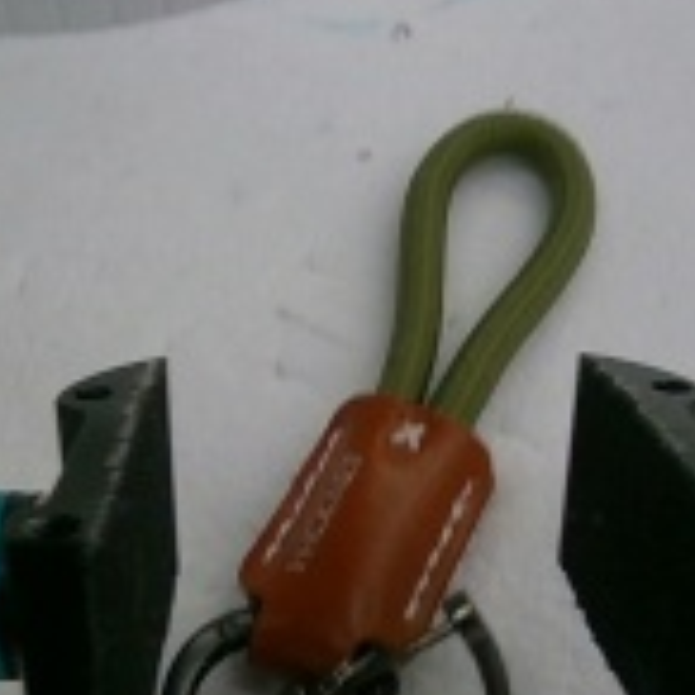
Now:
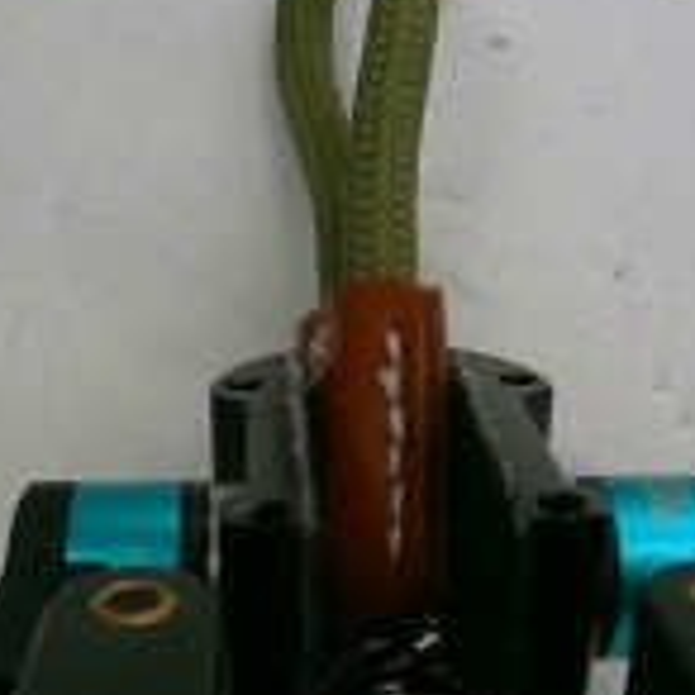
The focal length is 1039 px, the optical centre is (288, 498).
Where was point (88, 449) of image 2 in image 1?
[34, 462]
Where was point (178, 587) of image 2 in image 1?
on the gripper
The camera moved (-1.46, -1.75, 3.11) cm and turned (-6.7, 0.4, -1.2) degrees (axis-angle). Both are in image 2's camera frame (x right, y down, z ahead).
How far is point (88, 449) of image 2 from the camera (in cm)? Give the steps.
In image 1: (34, 462)
Lens distortion: small
Corrected for the turn = (34, 462) rotated by (6.7, -0.4, 1.2) degrees = (25, 334)
Disparity in y = 334 - 449 = -115 px
Pixels from centre = 334 - 498 = -164 px
Depth = (focal length * move down - pixels from centre * move ahead) / disparity = (1039 * (-1.75) - (-164) * 3.11) / (-115) = (-1818.25 - (-510.04)) / (-115) = -1308.21 / (-115) = 11.4 cm
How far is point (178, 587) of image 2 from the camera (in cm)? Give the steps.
In image 1: it moves with the camera, so can't triangulate
Estimated depth ~ 7.2 cm
